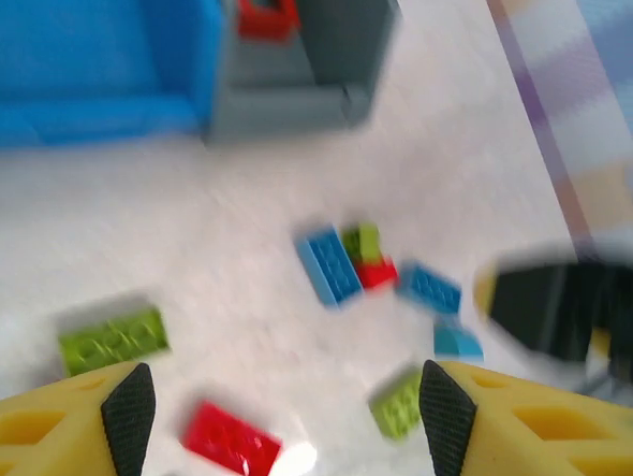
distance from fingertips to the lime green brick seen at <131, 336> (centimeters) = 20.9
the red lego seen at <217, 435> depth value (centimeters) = 28.2
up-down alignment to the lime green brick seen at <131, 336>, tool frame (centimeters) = down: 11.2
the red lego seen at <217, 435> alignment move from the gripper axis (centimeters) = left: 4.5 and down: 17.9
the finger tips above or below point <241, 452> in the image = above
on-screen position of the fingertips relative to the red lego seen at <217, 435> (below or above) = above
